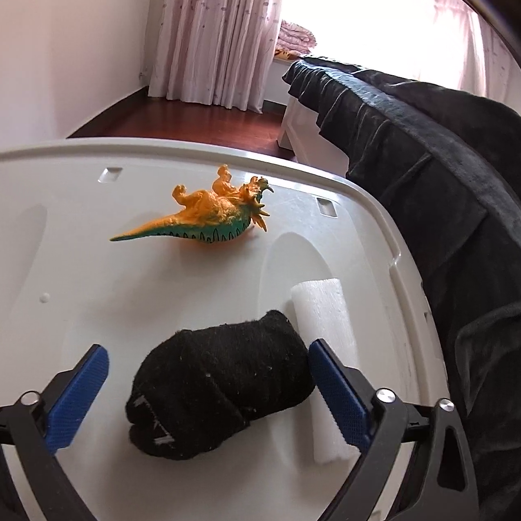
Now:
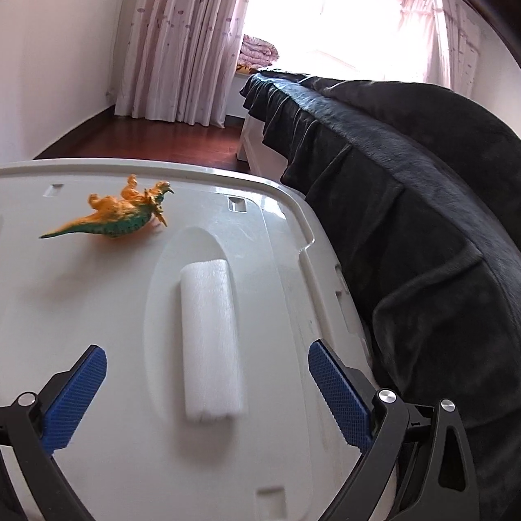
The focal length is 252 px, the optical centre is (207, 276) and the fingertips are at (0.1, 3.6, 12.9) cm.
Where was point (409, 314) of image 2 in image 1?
[486, 343]
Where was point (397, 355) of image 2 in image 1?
[471, 380]
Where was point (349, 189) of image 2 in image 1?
[427, 201]
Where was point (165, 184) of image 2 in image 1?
[262, 180]
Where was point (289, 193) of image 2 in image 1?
[368, 196]
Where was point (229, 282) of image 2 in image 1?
[345, 305]
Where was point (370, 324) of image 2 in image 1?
[453, 349]
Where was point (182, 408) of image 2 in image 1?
[309, 454]
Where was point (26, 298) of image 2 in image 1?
[92, 318]
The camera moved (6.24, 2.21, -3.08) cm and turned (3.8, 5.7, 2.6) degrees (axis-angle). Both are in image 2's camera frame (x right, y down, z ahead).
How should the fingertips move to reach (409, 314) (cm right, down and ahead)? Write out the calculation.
In image 1: (486, 343)
Lens distortion: too large to triangulate
Depth by eye ≈ 15.0 cm
Right of the camera ≈ 16.0 cm
Down from the camera ≈ 3.0 cm
Offset = (right, down, depth) - fingertips = (16.0, 3.0, 15.0) - (0.1, 3.6, 12.9) = (15.9, -0.6, 2.1) cm
If I closed now, would that point be between the fingertips? no
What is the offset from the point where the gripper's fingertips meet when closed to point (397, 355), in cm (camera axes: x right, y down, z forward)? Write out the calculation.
In image 1: (471, 380)
Lens distortion: too large to triangulate
Depth by eye ≈ 15.2 cm
Right of the camera ≈ 15.2 cm
Down from the camera ≈ 6.4 cm
Offset = (right, down, depth) - fingertips = (15.2, 6.4, 15.2) - (0.1, 3.6, 12.9) = (15.1, 2.8, 2.3) cm
If I closed now, would that point be between the fingertips? no
